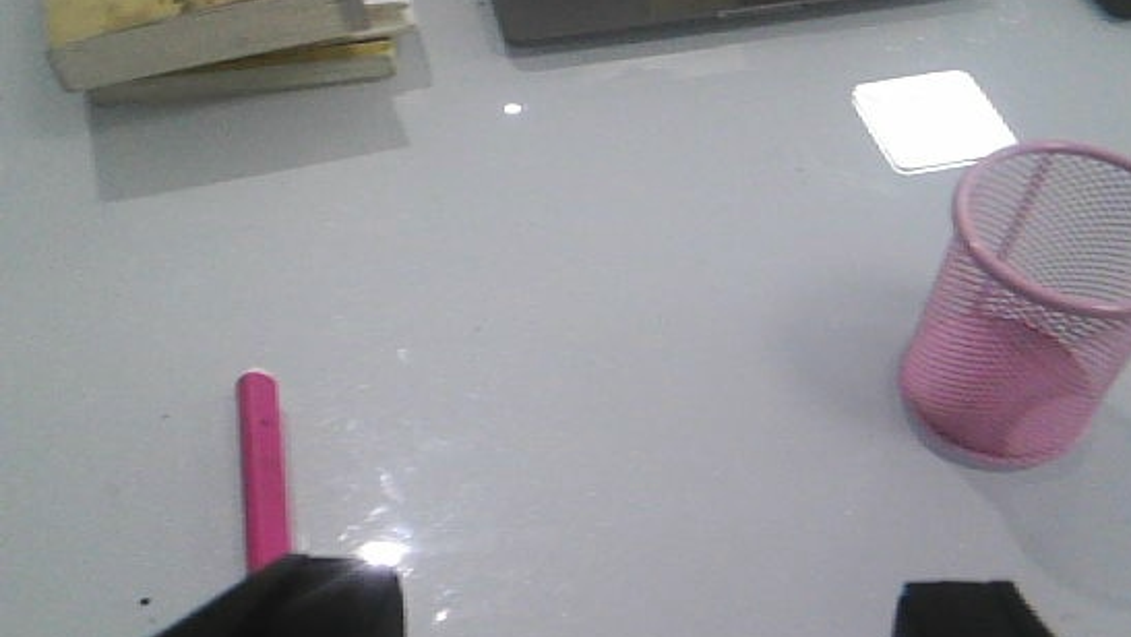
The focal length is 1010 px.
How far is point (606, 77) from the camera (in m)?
0.564
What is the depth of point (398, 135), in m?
0.526
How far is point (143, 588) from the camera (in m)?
0.365
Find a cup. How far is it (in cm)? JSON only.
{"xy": [1072, 245], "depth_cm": 40.3}
